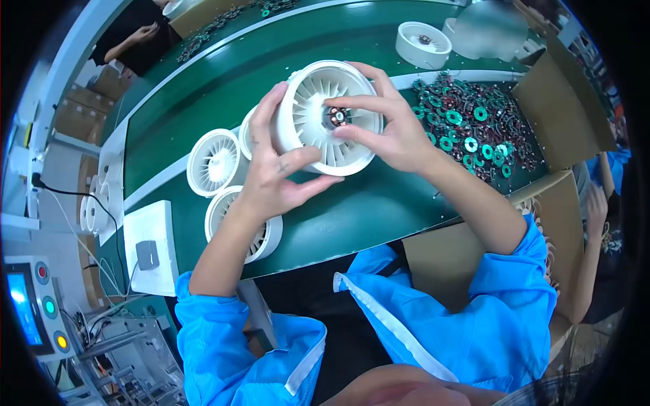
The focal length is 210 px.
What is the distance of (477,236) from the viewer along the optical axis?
0.846 ft

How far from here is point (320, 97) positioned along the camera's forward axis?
0.750 feet

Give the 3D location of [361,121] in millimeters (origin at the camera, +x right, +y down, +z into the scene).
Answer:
(58, -127, 276)

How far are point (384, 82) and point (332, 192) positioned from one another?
0.742 feet

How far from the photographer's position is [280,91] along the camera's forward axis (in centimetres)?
18.1

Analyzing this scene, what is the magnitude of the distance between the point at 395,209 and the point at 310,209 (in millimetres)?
162

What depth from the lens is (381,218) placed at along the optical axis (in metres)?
0.379

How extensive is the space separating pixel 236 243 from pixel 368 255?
1.087ft

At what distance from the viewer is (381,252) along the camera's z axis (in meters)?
0.500

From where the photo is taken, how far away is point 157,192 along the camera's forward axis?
0.455m

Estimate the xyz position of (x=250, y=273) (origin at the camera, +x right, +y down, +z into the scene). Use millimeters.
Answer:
(-147, 135, 408)

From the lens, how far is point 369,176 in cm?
37.7

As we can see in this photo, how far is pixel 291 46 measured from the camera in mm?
432

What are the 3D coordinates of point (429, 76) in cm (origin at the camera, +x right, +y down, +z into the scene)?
(25.0, -30.7, 35.6)

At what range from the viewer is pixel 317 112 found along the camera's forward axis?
0.745 feet
